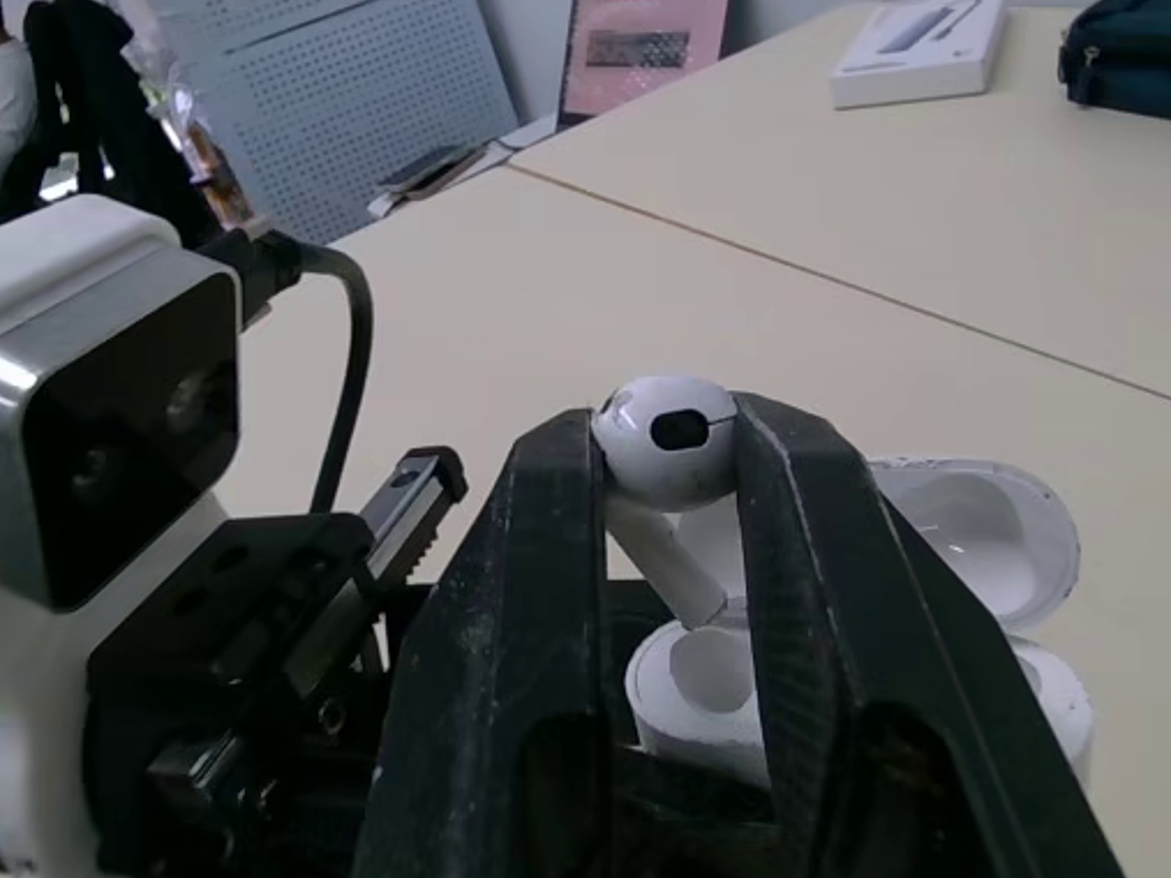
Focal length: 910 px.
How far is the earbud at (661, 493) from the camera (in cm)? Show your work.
Real size ≈ 2.5 cm
Opposite edges: (658, 594), (665, 376)
Apparent size = √((665 − 658)² + (594 − 376)²) = 218 px
Depth = focal length × real size / apparent size = 910 × 2.5 / 218 = 10.4 cm
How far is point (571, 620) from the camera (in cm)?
6.3
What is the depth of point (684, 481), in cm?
9.3
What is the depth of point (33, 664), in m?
0.119
